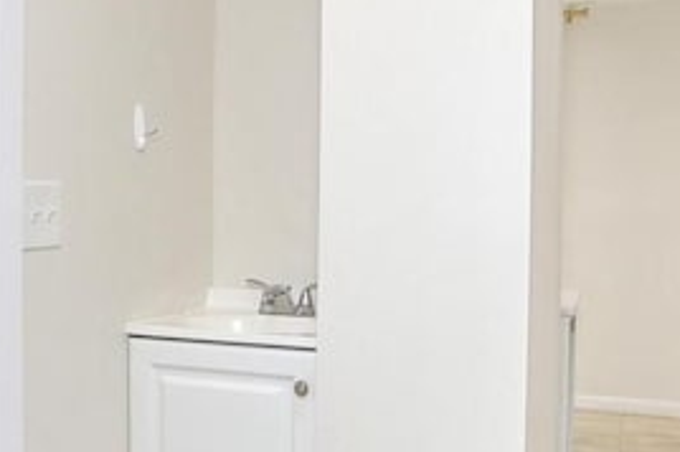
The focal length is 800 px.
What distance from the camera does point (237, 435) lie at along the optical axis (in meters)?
1.90

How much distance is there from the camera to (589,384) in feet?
16.8

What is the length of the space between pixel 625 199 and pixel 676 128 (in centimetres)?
50

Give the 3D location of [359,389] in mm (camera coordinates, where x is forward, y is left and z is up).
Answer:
(1720, -36, -349)

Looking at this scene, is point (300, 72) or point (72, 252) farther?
point (300, 72)

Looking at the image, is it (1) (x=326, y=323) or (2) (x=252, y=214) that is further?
(2) (x=252, y=214)

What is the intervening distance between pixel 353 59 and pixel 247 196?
796 mm

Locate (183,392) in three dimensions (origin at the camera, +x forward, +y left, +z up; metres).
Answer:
(1.94, 0.39, -0.41)

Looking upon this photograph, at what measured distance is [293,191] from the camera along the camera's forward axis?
2.35 metres

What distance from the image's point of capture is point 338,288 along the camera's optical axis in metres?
1.74

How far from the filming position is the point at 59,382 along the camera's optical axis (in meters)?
1.73

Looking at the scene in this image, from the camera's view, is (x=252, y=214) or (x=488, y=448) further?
(x=252, y=214)

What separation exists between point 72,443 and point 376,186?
0.89m

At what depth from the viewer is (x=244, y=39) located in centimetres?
241

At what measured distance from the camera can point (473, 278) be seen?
164 cm

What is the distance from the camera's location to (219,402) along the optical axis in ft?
6.28

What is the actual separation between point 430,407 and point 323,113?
0.66 m

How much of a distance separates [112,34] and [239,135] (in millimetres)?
591

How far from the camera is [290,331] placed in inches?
82.3

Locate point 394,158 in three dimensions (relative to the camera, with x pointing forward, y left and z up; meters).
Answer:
(1.69, -0.11, 0.14)

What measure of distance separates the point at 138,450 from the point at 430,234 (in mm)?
934
